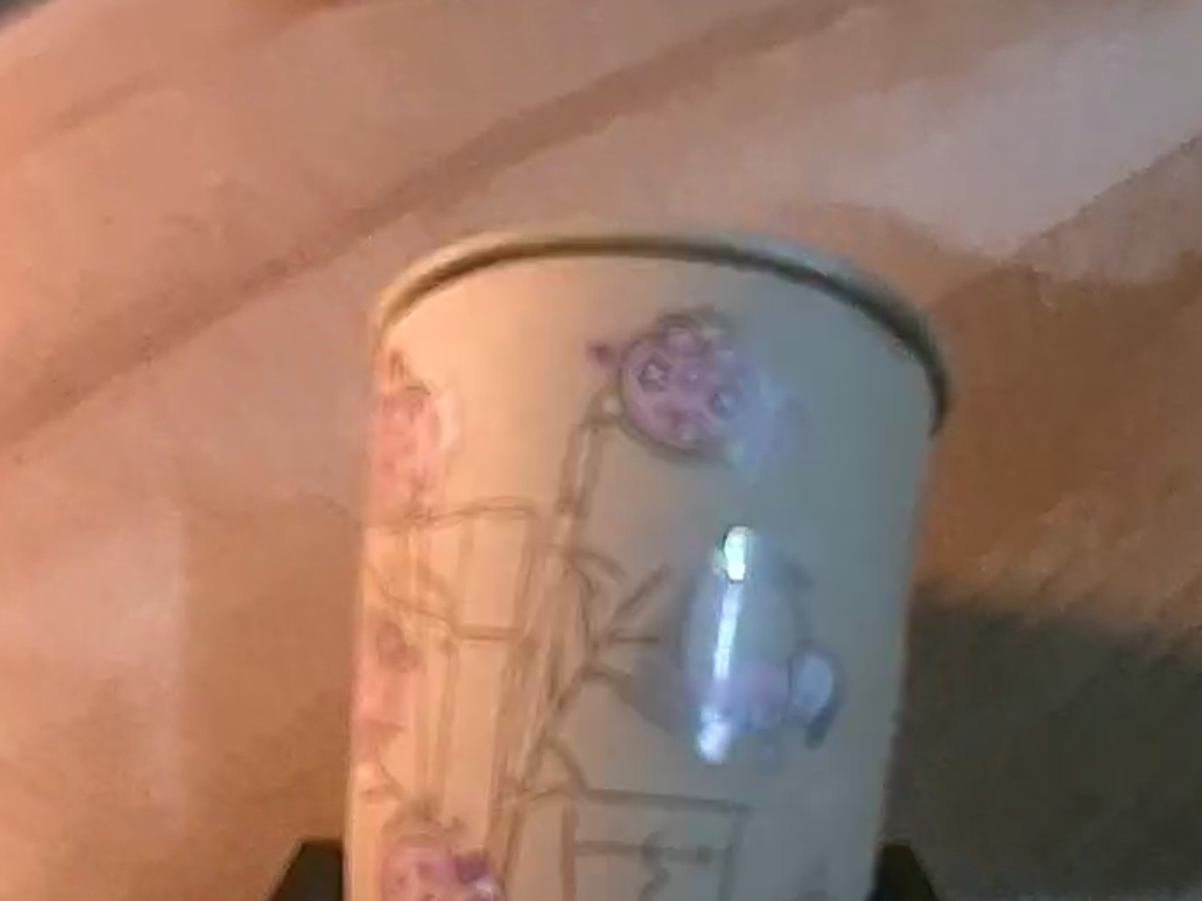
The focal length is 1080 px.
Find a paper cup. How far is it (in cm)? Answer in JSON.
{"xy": [647, 454], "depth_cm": 8.9}
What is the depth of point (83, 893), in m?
0.15
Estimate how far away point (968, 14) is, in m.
0.27
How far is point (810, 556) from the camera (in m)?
0.09
